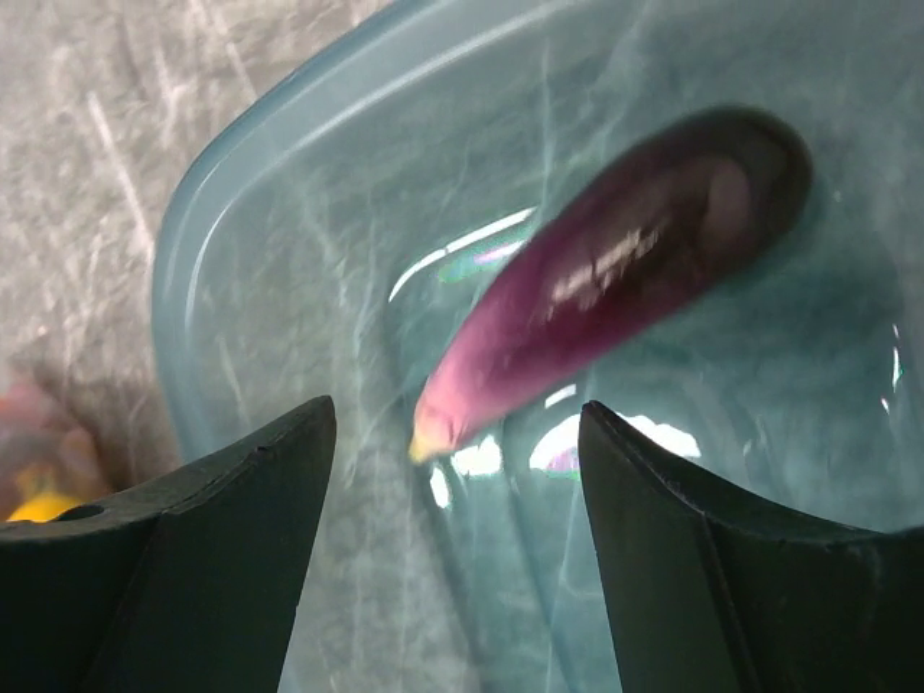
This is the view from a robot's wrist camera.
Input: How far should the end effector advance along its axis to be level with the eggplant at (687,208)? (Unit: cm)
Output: 3.3
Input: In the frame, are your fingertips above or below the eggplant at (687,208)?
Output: below
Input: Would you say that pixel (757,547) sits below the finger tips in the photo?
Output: yes
